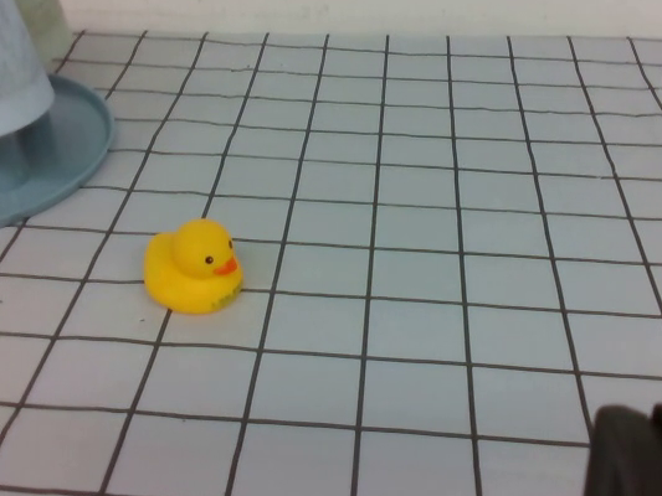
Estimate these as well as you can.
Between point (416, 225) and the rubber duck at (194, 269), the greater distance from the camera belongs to point (416, 225).
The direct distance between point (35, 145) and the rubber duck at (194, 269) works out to 15.8 cm.
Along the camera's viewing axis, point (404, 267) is 36.8 cm out.
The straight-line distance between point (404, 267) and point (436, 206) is 5.3 cm.
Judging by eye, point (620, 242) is 38.5 cm from the camera.
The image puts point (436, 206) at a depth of 40.4 cm.
